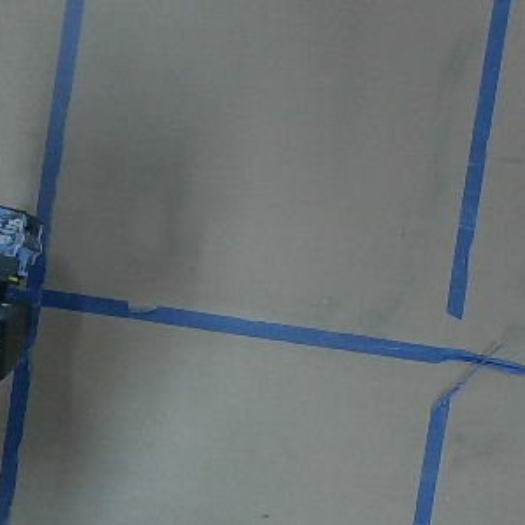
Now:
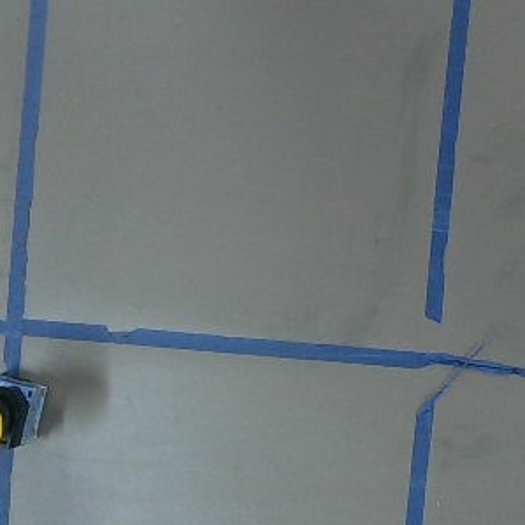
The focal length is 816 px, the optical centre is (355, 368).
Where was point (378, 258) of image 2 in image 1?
[403, 252]
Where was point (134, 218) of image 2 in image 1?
[162, 195]
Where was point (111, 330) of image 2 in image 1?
[131, 307]
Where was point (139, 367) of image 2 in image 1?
[157, 345]
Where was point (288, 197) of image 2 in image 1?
[318, 185]
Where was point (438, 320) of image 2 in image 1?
[459, 316]
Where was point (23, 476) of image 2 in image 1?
[32, 449]
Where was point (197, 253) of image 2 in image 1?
[223, 235]
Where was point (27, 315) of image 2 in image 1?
[46, 285]
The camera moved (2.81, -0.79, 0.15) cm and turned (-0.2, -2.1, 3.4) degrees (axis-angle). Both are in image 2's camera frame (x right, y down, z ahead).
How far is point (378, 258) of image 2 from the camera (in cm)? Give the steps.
Same point in image 1: (403, 252)
Lens distortion: small
Corrected for the turn = (403, 252) rotated by (0.2, 2.1, -3.4) degrees = (426, 245)
Shift in x = 426 − 378 = 48 px
Pixels from centre = 426 − 355 = 71 px
Depth = (focal length × move right − pixels from centre × move ahead) ÷ shift = (816 × 2.81 − 71 × 0.15) ÷ 48 = (2292.96 − 10.65) ÷ 48 = 2282.31 ÷ 48 = 47.5 cm
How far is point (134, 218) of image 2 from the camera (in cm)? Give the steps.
Same point in image 1: (162, 195)
Lens distortion: small
Corrected for the turn = (162, 195) rotated by (0.2, 2.1, -3.4) degrees = (183, 204)
Shift in x = 183 − 134 = 49 px
Pixels from centre = 183 − 355 = -172 px
Depth = (focal length × move right − pixels from centre × move ahead) ÷ shift = (816 × 2.81 − (-172) × 0.15) ÷ 49 = (2292.96 − (-25.8)) ÷ 49 = 2318.76 ÷ 49 = 47.3 cm
